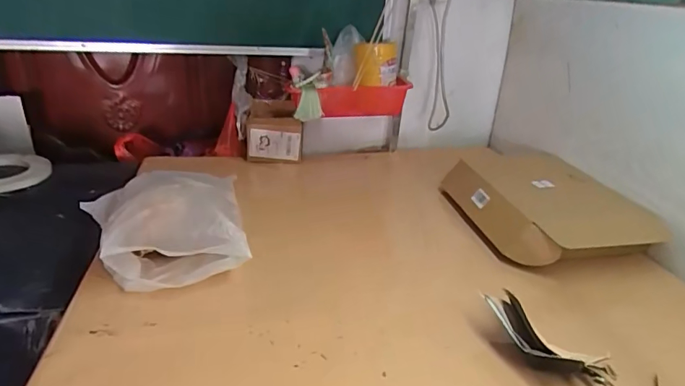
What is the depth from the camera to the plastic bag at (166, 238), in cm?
80.6
